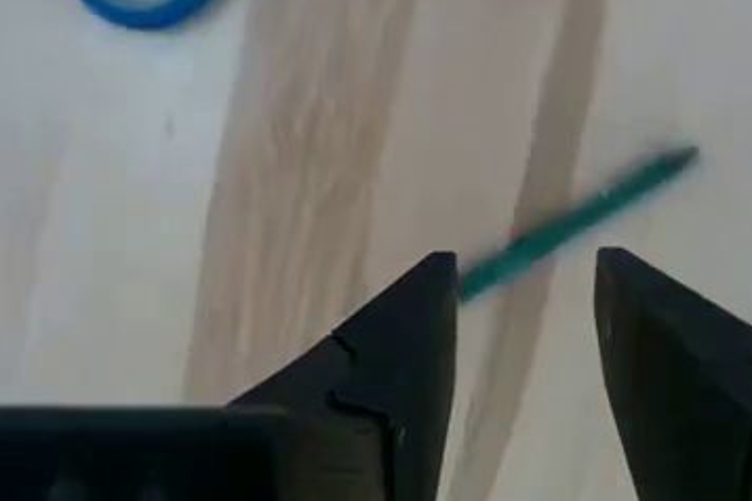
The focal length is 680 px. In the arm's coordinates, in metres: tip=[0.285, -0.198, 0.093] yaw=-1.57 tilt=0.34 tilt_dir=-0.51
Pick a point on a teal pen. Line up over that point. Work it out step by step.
Teal pen: pixel (658, 171)
Going straight down, the gripper lands at: (446, 211)
Offset right in the picture ≈ 0.067 m
Offset up in the picture ≈ 0.011 m
Picture right, in the arm's axes = (cos(yaw), sin(yaw)) = (cos(-1.57), sin(-1.57)) = (0.001, -1.000)
Picture up, in the arm's axes = (-sin(yaw), cos(yaw)) = (1.000, 0.001)
Move = offset right × picture right + offset up × picture up = 0.067 × (0.001, -1.000) + 0.011 × (1.000, 0.001) = (0.011, -0.067) m
Goal = tip + move = (0.285, -0.198) + (0.011, -0.067) = (0.296, -0.265) m
Length of the move = √(0.011² + (-0.067)²) = 0.068 m
Lined up to begin with (within 0.02 m)? 0.068 ≥ 0.02, so no
